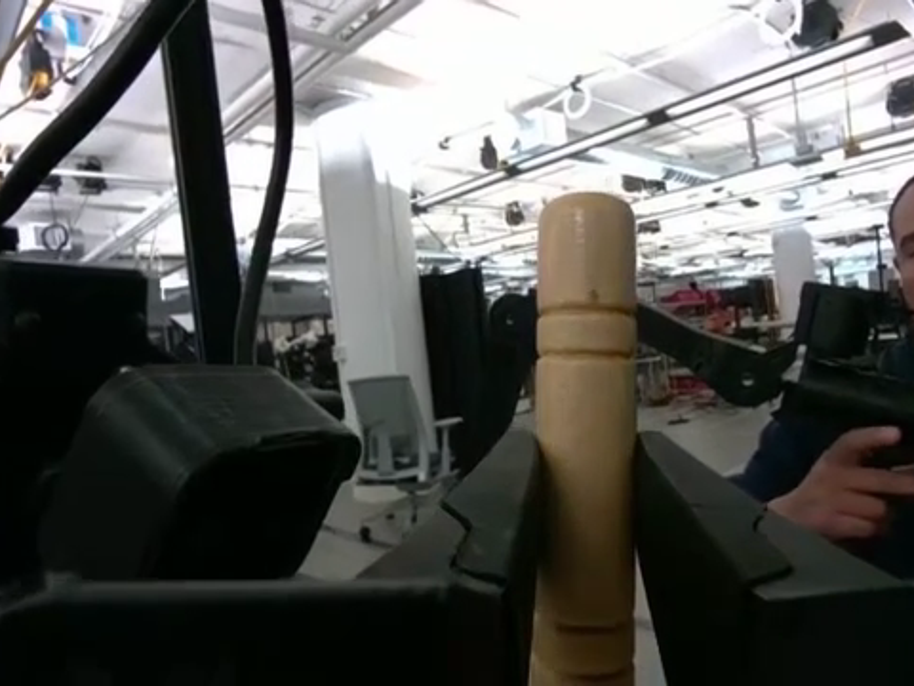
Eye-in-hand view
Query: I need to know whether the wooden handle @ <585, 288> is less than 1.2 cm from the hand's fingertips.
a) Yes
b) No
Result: b
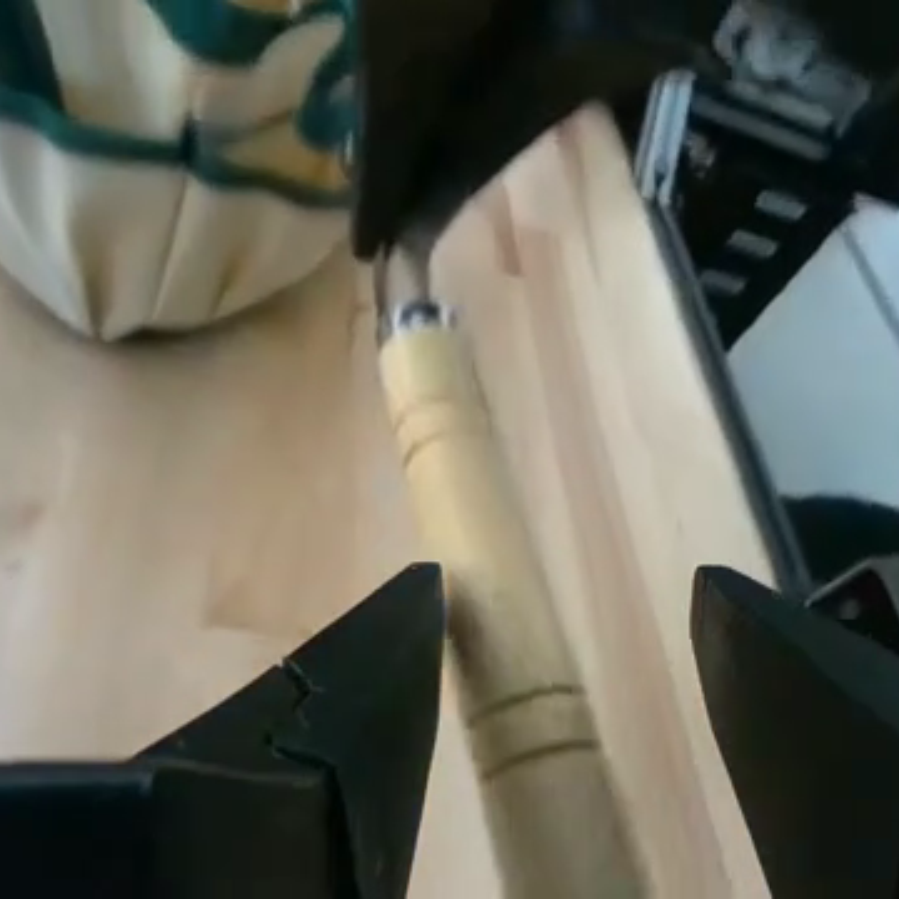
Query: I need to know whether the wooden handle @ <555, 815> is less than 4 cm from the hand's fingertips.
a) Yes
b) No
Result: a
